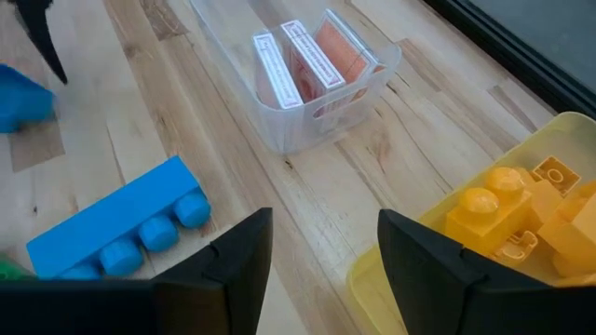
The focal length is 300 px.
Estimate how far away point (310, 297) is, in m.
0.246
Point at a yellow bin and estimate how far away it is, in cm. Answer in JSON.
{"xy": [563, 140], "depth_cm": 27.4}
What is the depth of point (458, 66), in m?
0.376
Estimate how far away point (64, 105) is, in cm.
32.9
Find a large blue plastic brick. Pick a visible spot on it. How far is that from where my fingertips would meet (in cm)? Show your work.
Where the fingertips would meet: at (327, 222), depth ≈ 10.9 cm
Large blue plastic brick: at (88, 247), depth ≈ 22.8 cm
Ahead = object depth - fingertip depth = 22.8 - 10.9 = 11.9 cm
Right of the fingertips ≈ -17.0 cm
Down from the fingertips ≈ 4.0 cm
Total distance = √(ahead² + right² + down²) = √(11.9² + (-17.0)² + 4.0²) = 21.1 cm
